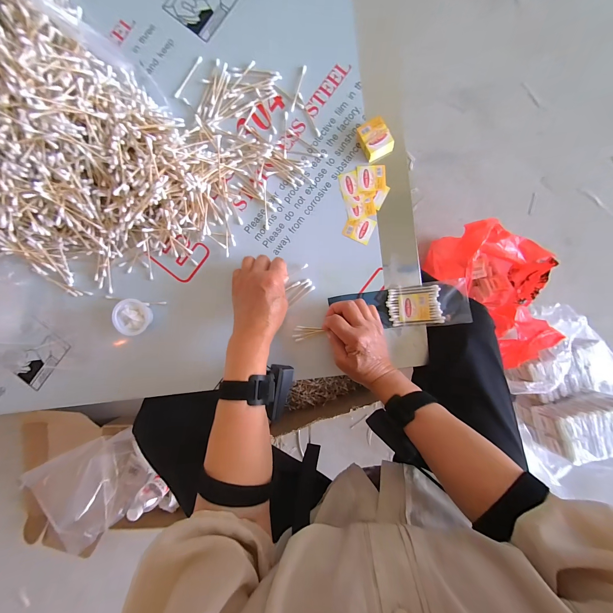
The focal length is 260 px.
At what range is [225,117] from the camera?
0.41 m

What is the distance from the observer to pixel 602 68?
0.89m

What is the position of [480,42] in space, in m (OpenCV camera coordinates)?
(0.569, -0.865, 0.868)

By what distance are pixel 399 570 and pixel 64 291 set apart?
1.798ft

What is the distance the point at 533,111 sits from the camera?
85.3cm

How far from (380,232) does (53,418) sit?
1.16 meters

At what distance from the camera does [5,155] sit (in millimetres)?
310

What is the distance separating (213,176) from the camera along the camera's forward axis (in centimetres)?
40.6

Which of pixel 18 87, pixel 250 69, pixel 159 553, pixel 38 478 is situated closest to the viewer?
pixel 159 553

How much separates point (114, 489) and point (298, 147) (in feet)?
3.60

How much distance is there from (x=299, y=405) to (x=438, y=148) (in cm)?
94.0

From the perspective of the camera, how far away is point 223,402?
31.9cm

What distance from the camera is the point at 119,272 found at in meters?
0.42

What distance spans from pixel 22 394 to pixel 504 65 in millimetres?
1529

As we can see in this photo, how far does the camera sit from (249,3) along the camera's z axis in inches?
16.27

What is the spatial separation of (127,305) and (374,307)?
1.224ft

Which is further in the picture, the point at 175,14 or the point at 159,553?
the point at 175,14

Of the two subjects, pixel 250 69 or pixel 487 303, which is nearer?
pixel 250 69

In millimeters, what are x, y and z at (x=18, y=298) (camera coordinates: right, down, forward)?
(-450, -12, 413)

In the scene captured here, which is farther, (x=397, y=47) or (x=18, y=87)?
(x=397, y=47)

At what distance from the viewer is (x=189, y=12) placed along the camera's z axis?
413 mm

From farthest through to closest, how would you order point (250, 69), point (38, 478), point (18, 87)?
point (38, 478) → point (250, 69) → point (18, 87)

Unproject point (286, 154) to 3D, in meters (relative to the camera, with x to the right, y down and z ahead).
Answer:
(-0.032, -0.235, 0.411)
